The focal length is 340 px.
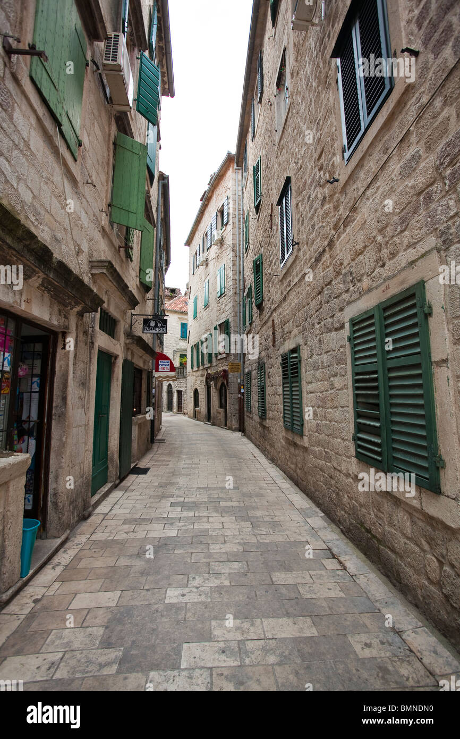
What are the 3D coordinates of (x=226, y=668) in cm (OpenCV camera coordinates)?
(-2, 180, 203)

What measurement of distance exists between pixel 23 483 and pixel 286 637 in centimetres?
228

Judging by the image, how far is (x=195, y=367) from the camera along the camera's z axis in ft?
77.4

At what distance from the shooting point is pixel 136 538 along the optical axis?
12.8 ft

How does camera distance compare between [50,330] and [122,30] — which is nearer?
[50,330]

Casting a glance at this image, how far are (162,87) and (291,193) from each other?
29.8 ft

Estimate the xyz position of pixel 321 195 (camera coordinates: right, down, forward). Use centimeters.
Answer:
(125, -237, 460)

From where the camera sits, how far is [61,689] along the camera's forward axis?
188cm

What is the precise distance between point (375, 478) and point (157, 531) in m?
2.60

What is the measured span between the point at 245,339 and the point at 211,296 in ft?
22.1

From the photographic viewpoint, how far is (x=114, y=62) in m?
4.64

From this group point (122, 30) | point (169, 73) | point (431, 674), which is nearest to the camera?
point (431, 674)

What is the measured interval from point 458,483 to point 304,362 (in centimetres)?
357

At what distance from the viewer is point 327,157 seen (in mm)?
4383

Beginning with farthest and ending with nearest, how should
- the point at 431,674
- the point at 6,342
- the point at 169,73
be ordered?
1. the point at 169,73
2. the point at 6,342
3. the point at 431,674

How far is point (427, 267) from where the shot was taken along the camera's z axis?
232 cm

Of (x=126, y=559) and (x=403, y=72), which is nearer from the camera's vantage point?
(x=403, y=72)

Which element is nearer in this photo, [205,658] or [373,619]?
[205,658]

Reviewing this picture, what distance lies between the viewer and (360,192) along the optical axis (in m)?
3.37

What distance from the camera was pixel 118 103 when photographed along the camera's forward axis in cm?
534

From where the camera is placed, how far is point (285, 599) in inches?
106

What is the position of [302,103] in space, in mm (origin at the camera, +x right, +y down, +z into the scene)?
(1193, -4374, 5547)

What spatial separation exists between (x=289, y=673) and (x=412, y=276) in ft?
8.92
